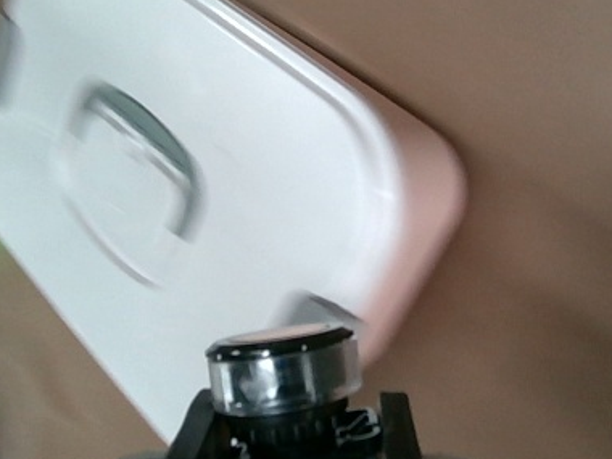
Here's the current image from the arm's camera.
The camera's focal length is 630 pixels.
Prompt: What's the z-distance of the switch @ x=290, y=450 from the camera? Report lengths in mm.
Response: 149 mm.

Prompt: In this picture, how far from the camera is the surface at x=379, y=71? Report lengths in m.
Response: 0.435 m.

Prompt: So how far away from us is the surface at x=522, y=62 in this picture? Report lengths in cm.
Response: 37.3 cm.

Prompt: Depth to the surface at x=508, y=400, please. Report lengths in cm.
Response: 41.0 cm.

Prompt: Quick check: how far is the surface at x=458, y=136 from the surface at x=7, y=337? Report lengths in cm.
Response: 65.5 cm.

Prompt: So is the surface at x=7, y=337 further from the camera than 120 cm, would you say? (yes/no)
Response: No.

